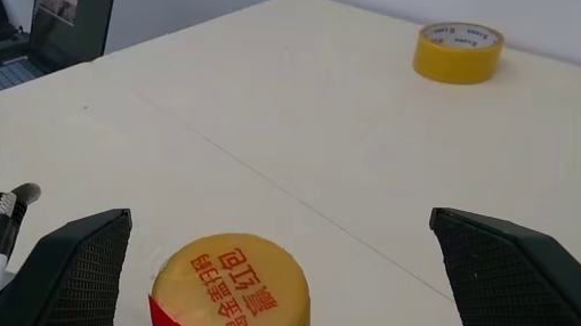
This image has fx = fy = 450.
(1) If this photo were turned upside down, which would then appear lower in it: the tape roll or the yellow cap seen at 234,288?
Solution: the tape roll
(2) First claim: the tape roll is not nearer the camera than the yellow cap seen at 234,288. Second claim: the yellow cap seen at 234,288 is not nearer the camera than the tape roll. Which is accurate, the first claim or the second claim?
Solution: the first claim
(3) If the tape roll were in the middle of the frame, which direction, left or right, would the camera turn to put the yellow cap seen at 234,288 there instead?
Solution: left
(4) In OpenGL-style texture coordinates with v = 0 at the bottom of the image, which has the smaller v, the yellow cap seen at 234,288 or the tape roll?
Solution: the yellow cap
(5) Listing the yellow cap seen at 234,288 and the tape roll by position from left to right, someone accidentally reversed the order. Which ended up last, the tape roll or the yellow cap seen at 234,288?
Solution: the yellow cap
